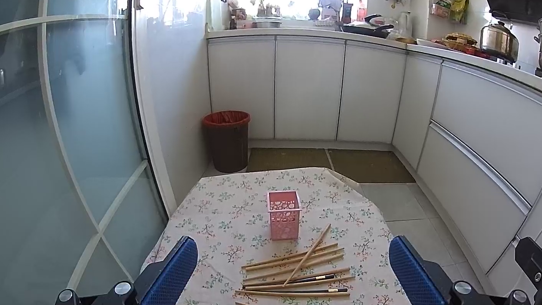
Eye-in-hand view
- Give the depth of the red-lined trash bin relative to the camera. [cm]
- That's 119.1 centimetres.
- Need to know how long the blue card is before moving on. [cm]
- I can't answer that: there isn't a blue card in the photo.
